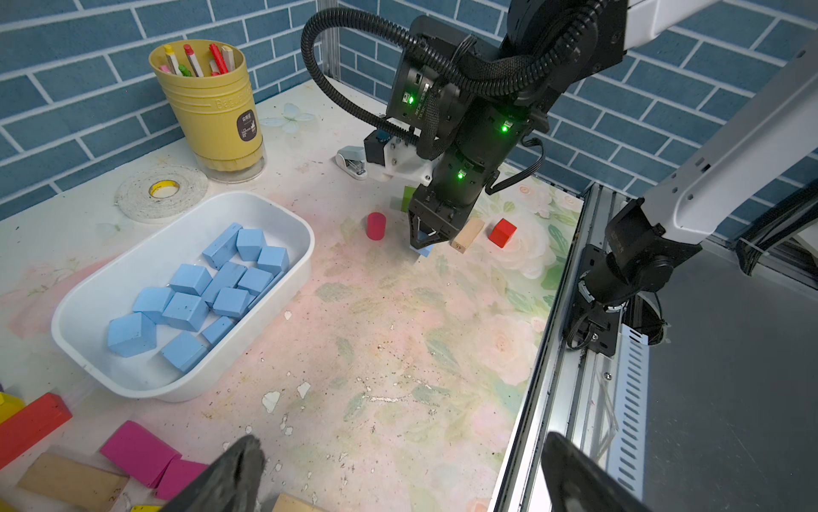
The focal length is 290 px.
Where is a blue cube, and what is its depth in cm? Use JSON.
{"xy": [132, 329], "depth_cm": 30.2}
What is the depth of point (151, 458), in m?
0.263
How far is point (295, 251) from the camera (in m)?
0.394
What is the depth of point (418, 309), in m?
0.401
